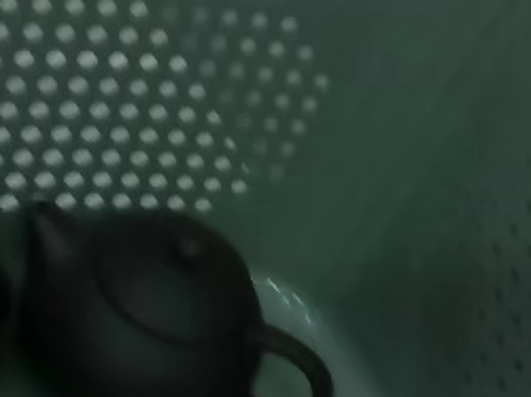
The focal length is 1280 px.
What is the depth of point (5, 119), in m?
0.382
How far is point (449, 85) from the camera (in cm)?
40.9
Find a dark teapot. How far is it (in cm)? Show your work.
Location: (147, 332)
Edges: (23, 314), (283, 332)
Size in pixels = √((283 − 23)² + (332 − 314)²) = 261 px
Physical size ≈ 8.4 cm
Distance = focal length × physical size ÷ size in pixels = 1280 × 8.4 ÷ 261 = 41.2 cm
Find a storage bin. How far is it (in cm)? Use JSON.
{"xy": [506, 158], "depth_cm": 40.2}
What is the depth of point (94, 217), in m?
0.423
